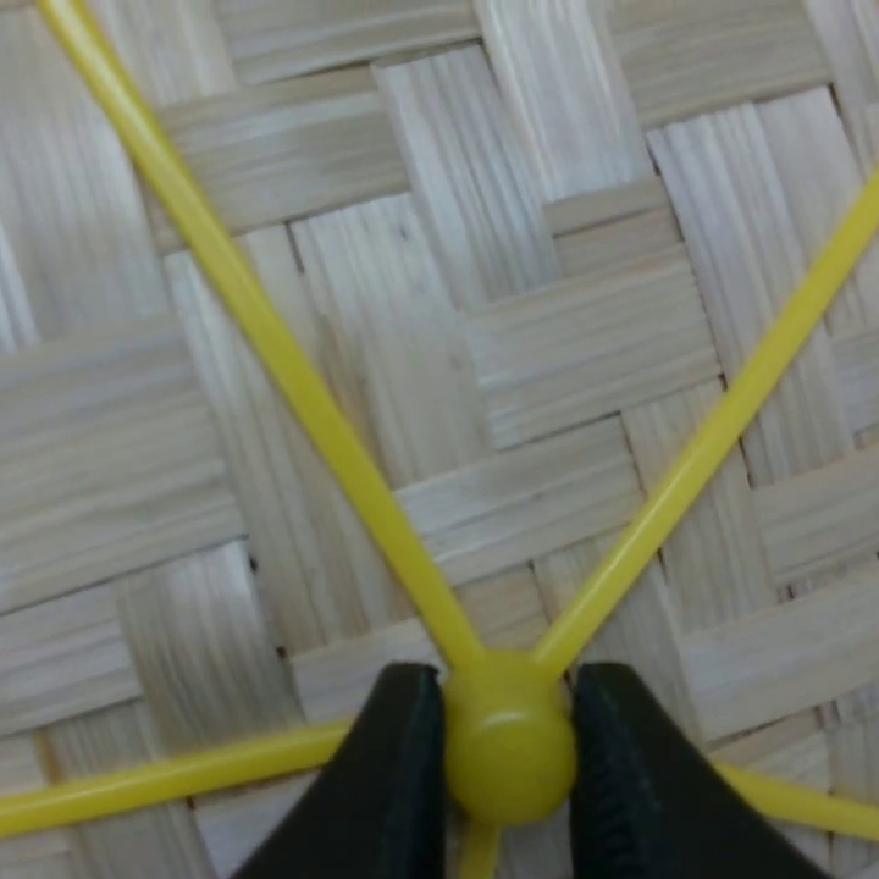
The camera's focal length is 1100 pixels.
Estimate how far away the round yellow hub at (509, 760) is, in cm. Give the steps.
True size ≈ 1.7 cm
Opposite edges: (508, 653), (511, 824)
Size in pixels = √((511 - 508)² + (824 - 653)²) = 171 px
Depth = focal length · true size / size in pixels = 1100 · 1.7 / 171 = 10.9 cm
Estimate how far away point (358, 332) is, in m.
0.115
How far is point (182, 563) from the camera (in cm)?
11.4
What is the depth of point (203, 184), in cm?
11.0
